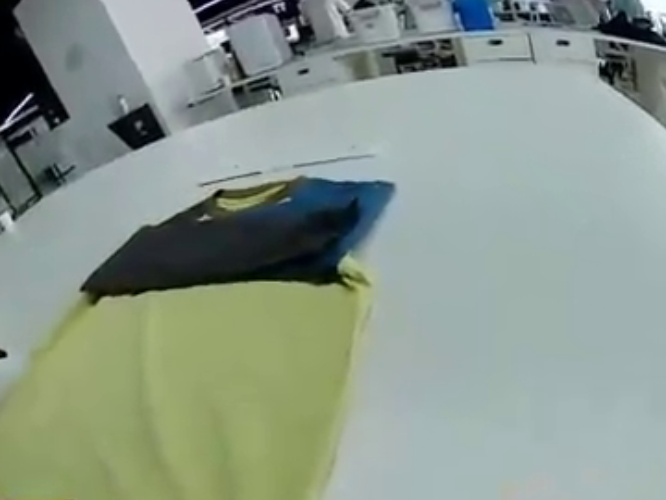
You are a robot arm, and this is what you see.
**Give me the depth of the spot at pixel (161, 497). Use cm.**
roughly 16.2 cm

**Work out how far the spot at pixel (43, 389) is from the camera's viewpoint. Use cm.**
roughly 26.7 cm

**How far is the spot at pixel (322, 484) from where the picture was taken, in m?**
roughly 0.156 m

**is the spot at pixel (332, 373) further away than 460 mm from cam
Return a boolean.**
false

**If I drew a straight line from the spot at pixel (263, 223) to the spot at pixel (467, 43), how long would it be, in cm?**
roughly 205.4 cm

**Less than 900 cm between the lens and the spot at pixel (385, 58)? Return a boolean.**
true

